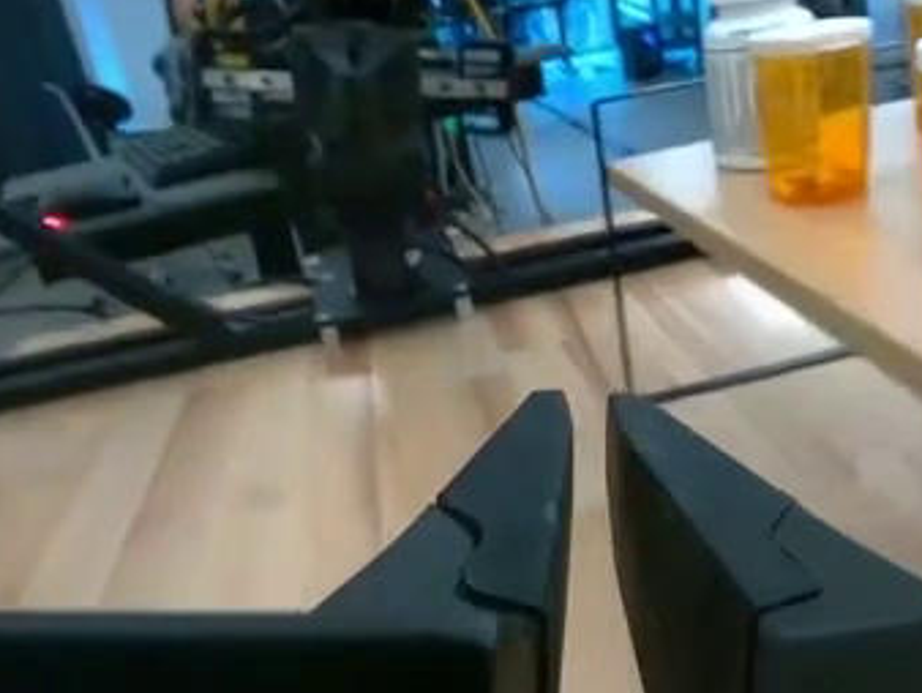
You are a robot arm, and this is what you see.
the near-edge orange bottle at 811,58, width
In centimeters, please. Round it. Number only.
4
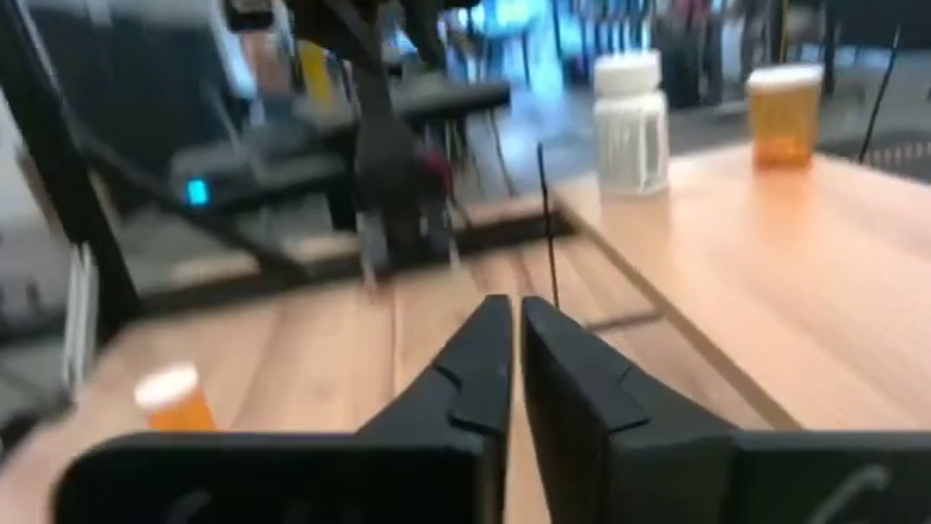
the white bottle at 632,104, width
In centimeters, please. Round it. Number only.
5
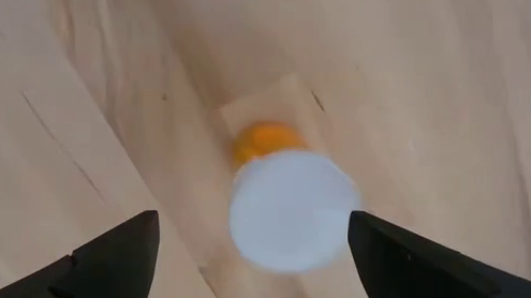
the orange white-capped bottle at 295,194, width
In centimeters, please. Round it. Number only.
4
